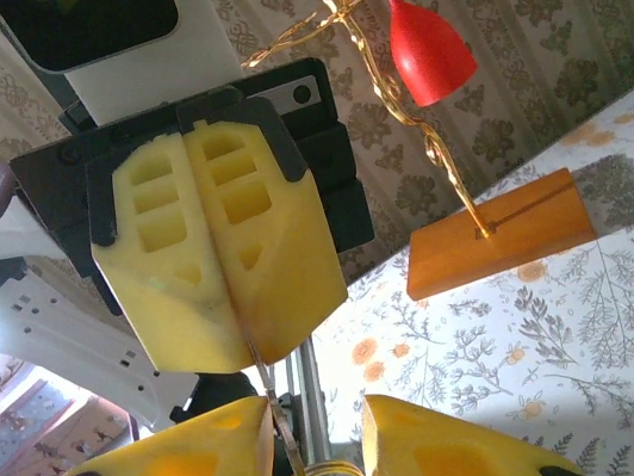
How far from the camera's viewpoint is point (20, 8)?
11.1 centimetres

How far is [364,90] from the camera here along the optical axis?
25.92 inches

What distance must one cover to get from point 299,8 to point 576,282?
0.464 metres

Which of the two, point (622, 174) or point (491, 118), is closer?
point (622, 174)

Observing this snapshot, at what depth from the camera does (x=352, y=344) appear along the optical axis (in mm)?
591

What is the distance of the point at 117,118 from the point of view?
14.9 centimetres

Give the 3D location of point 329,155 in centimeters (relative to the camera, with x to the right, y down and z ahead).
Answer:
(0.4, -2.8, 16.1)

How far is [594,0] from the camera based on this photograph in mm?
642

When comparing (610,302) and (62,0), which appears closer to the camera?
(62,0)

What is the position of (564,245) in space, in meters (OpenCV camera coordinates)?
(0.258, 0.007, 0.485)

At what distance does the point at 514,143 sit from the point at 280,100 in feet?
2.131

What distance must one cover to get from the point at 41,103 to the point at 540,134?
2.363ft

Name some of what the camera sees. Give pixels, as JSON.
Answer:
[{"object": "key", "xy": [288, 443]}]

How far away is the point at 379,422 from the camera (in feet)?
0.251

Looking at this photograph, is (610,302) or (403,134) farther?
(403,134)

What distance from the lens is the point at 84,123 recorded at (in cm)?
15.8

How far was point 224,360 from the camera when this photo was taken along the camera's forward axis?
91 millimetres

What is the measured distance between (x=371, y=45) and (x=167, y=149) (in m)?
0.582
